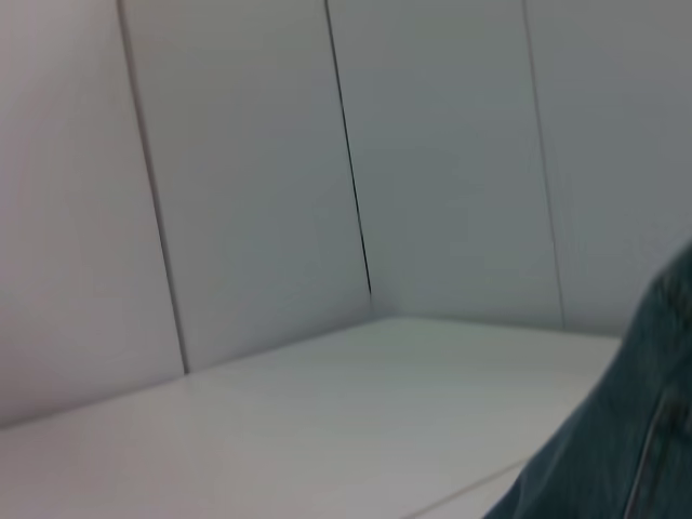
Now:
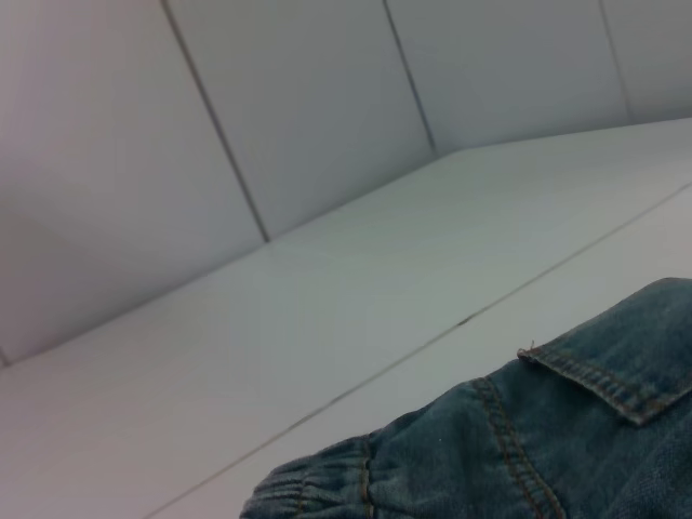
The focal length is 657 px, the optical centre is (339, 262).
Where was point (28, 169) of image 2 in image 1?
out of view
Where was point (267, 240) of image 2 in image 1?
[187, 372]
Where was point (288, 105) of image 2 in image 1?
[239, 240]
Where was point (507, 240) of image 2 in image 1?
[439, 436]
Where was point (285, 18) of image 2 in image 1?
[255, 160]
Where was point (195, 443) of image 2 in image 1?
out of view
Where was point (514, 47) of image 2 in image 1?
[464, 233]
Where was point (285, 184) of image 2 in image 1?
[220, 317]
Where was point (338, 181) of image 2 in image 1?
[274, 323]
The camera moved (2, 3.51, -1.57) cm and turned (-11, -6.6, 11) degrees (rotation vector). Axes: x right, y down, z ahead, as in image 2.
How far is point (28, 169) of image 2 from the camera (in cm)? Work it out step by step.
Match in image 1: out of view, so can't triangulate
Depth by eye ≈ 86.8 cm
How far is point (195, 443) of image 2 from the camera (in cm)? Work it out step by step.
Match in image 1: out of view, so can't triangulate
Depth by eye ≈ 44.5 cm
